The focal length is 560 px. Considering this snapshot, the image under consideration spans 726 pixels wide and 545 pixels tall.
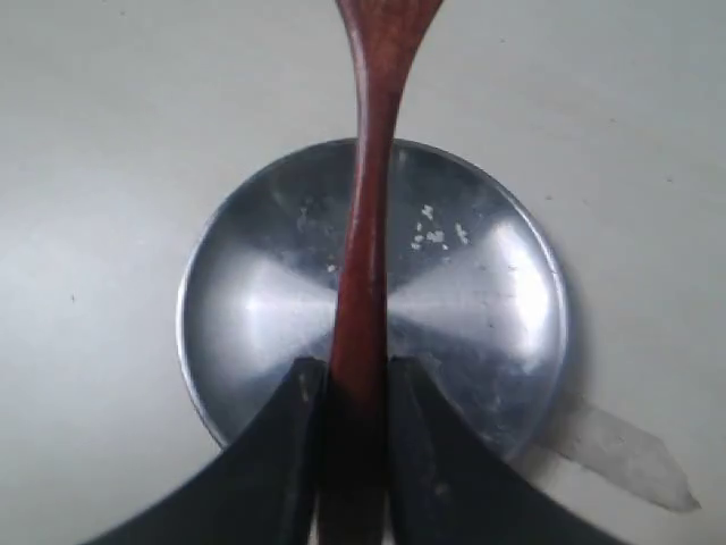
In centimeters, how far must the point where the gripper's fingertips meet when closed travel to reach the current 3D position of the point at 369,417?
1.7

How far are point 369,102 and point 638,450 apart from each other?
0.23m

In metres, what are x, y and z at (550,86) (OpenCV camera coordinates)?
(0.126, -0.108, 0.375)

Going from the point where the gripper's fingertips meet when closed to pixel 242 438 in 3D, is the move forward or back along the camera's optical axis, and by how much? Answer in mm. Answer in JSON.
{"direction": "back", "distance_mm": 37}

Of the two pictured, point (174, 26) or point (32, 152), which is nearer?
point (32, 152)

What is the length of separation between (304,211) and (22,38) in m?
0.27

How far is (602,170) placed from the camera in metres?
0.34

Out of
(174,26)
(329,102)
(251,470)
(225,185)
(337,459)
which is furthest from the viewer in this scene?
(174,26)

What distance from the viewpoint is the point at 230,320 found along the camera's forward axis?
296 millimetres

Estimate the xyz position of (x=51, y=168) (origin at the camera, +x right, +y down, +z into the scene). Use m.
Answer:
(-0.198, -0.052, 0.360)

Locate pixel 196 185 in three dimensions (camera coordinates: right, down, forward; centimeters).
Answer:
(-10.2, -4.0, 34.8)

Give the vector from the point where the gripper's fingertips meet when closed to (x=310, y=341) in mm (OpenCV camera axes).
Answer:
(-26, 16, 172)

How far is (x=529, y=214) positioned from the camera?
315mm

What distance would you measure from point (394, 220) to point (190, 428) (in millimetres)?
156

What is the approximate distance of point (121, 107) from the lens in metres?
0.38

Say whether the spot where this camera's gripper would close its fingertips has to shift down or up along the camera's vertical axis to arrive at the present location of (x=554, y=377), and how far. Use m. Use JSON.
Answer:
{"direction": "down", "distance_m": 0.030}

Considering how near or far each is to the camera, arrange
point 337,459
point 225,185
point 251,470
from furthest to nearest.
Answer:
point 225,185 → point 337,459 → point 251,470

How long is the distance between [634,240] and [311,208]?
185mm

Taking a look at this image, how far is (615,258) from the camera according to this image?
1.031 feet

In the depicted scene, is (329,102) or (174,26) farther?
(174,26)

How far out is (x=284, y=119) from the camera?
37.0cm

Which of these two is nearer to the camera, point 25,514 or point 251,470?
point 251,470

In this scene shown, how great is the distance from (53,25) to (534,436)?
433 millimetres

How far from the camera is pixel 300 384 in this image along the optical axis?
10.1 cm

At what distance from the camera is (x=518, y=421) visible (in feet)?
0.87

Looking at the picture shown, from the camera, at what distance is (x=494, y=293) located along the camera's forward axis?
0.30 meters

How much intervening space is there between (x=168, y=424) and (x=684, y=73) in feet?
1.26
